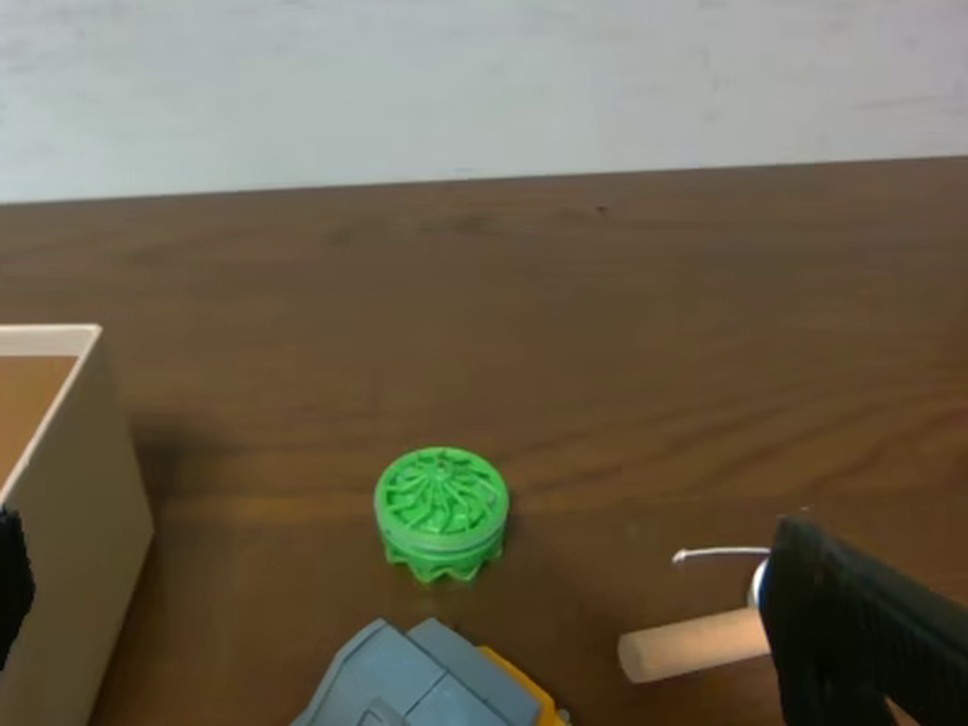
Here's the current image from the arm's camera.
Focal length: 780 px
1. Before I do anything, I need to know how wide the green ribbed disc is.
Roughly 0.047 metres.
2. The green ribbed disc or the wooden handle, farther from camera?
That would be the green ribbed disc.
